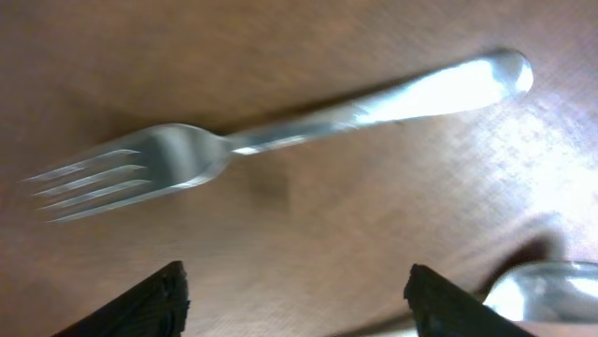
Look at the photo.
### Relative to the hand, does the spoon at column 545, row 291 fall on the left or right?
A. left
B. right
B. right

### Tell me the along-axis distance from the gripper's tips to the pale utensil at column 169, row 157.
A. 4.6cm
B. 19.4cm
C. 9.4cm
A. 4.6cm

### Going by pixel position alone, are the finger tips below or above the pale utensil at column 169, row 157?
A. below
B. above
A. below

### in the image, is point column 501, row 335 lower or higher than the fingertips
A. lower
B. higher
A. lower

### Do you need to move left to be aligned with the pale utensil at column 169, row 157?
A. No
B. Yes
B. Yes

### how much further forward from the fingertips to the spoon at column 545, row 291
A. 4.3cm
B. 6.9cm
A. 4.3cm

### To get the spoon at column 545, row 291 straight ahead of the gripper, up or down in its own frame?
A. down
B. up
A. down

